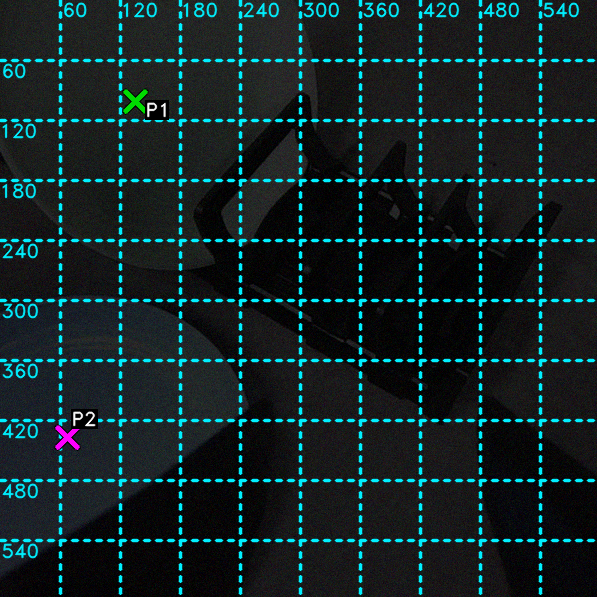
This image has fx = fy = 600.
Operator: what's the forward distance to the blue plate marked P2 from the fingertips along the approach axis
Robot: 167 mm more.
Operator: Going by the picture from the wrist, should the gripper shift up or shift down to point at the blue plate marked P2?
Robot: Looks like down.
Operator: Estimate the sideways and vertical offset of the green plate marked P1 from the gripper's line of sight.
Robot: Jog 132 mm left and 39 mm up.
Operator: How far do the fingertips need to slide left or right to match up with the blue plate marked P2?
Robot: Just about 164 mm left.
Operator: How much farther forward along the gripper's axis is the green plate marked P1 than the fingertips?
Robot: 244 mm or so.
